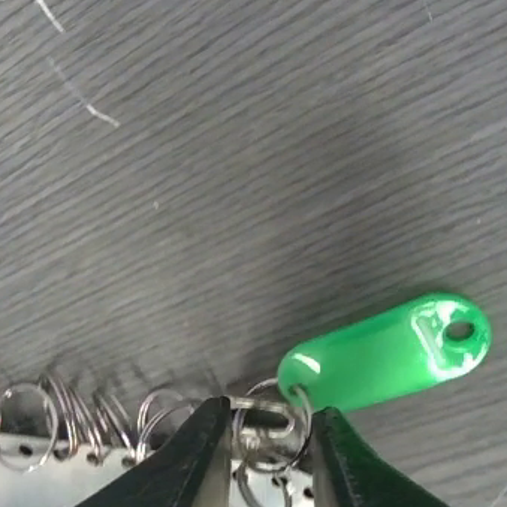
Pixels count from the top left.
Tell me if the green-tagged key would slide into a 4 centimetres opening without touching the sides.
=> yep
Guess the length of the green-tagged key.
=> 4.8 centimetres
